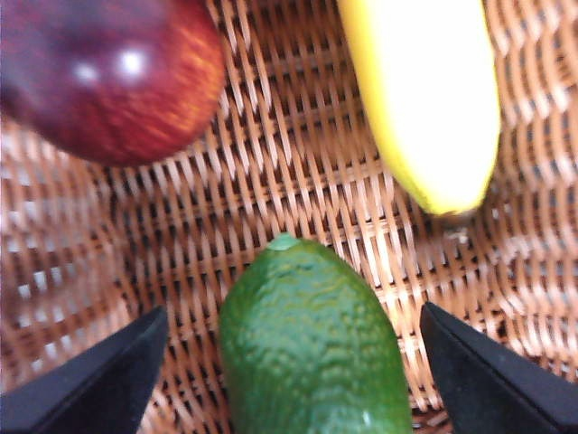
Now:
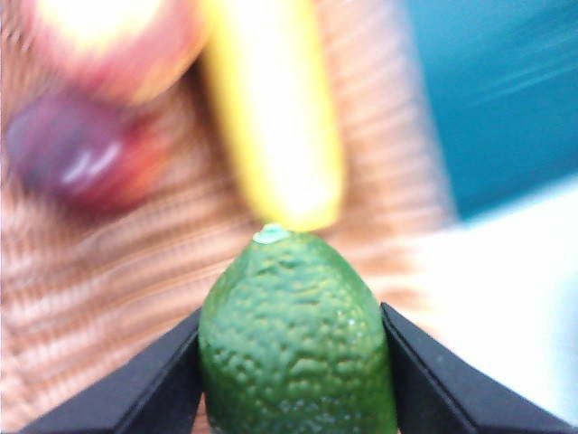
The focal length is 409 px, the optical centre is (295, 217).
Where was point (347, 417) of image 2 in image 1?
moved
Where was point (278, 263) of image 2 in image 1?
moved
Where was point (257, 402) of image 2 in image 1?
moved
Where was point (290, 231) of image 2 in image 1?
moved
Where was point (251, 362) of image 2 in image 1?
moved
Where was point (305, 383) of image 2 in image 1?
moved
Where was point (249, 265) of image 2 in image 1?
moved
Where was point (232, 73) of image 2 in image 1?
out of view
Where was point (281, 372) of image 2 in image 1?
moved
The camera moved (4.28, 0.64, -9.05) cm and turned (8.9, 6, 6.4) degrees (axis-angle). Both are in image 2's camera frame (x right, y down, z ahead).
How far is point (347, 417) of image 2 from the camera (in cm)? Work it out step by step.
In image 1: it moved, so can't triangulate
Depth ≈ 8.9 cm
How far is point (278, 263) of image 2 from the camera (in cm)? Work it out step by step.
In image 1: it moved, so can't triangulate
Depth ≈ 10.1 cm
